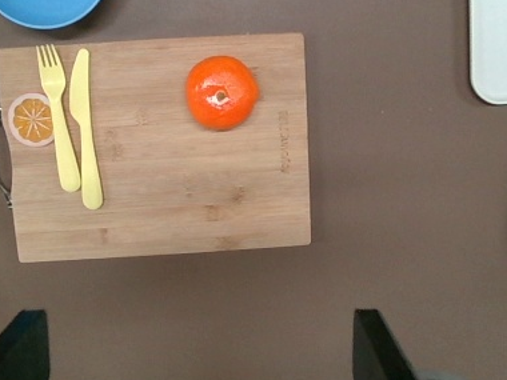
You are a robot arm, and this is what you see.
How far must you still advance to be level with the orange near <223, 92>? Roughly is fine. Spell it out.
three hundred forty-two millimetres
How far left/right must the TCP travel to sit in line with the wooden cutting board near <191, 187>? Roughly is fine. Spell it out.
left: thirty-eight millimetres
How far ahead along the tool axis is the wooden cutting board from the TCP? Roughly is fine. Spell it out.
four hundred two millimetres
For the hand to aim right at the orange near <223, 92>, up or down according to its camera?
up
